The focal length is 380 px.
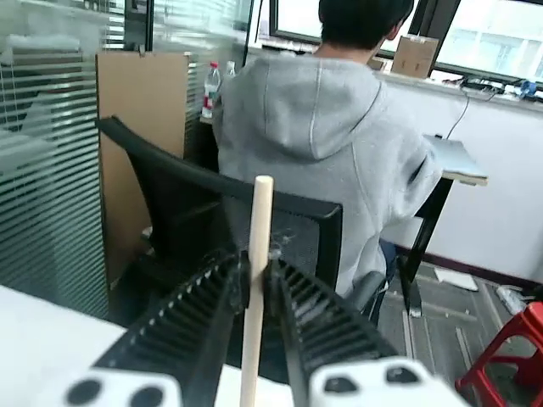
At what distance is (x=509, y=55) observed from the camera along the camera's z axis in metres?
1.821

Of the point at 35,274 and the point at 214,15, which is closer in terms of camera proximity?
the point at 35,274

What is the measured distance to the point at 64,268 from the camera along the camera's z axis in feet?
3.124

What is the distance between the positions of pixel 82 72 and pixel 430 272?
191.5cm

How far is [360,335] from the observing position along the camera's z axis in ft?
0.298

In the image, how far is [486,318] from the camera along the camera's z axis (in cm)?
182.8

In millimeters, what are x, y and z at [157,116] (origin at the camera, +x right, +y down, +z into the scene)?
(-327, -244, 1156)

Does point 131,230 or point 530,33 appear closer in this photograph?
point 131,230

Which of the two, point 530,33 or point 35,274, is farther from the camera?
point 530,33

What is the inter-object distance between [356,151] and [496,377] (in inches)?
51.13

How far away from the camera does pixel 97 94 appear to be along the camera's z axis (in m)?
0.911

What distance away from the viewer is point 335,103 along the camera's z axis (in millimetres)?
680

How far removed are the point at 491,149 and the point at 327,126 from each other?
5.016 feet

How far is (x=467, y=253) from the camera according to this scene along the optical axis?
2080 mm

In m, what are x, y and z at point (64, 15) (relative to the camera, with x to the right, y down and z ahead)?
(-0.407, -0.367, 0.777)

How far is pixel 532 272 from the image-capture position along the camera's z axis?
6.573 feet

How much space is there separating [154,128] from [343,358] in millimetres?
1154
